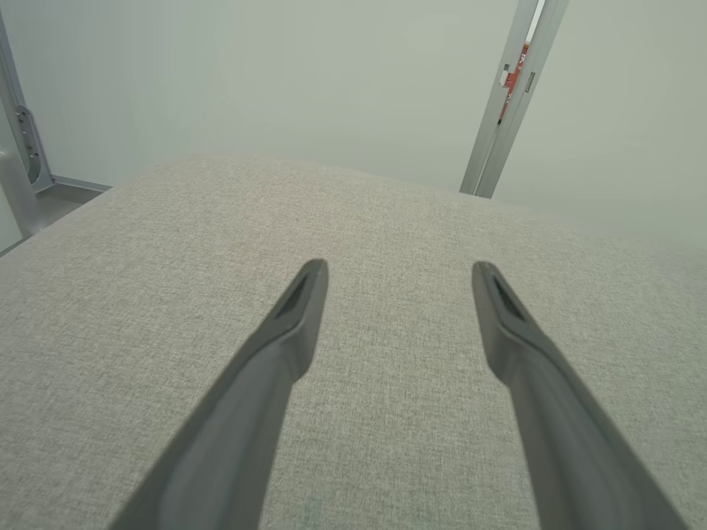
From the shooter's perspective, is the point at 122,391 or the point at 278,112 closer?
the point at 122,391

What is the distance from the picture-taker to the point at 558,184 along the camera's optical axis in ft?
2.35

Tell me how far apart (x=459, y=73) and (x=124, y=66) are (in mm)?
673

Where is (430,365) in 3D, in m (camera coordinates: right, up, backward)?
(0.048, -0.062, -0.222)

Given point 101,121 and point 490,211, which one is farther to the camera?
point 101,121

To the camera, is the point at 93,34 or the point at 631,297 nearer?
the point at 631,297

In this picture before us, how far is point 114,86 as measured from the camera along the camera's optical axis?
774mm

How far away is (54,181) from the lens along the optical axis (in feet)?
3.09

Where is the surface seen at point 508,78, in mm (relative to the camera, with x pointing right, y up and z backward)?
(284, 344, -620)

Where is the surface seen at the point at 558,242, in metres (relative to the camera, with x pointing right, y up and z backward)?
(0.221, 0.024, -0.366)

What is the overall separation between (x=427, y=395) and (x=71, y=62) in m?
0.97

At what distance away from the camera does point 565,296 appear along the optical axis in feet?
0.95

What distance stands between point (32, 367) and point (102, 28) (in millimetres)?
787

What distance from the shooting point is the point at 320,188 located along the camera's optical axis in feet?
1.31

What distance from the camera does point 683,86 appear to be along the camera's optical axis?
56.5cm

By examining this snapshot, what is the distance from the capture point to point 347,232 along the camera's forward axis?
0.33 metres

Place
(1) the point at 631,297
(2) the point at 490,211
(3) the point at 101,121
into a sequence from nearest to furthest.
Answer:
(1) the point at 631,297 < (2) the point at 490,211 < (3) the point at 101,121

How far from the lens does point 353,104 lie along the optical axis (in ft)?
2.30

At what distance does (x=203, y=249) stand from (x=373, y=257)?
13.4 centimetres

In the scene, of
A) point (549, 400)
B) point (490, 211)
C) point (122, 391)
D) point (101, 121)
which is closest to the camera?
point (549, 400)

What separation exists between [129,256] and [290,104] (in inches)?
21.58

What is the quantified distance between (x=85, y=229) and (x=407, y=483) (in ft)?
1.03

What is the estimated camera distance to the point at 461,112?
671 mm
